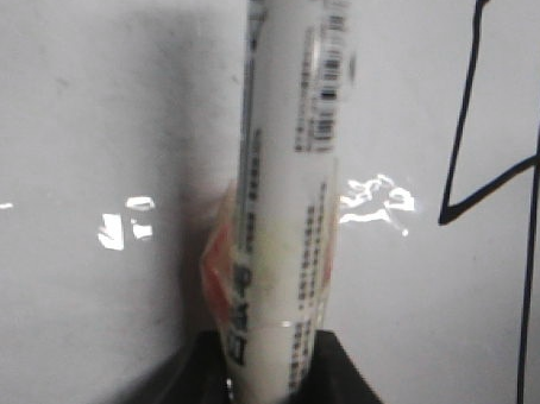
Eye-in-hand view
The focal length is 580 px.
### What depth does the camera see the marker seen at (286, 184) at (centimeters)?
approx. 9.0 cm

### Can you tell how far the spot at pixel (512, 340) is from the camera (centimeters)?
approx. 17.4 cm

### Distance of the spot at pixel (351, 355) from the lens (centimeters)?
approx. 14.8 cm

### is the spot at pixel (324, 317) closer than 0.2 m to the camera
yes

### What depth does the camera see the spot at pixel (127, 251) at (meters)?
approx. 0.118 m

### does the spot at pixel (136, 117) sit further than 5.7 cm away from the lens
yes

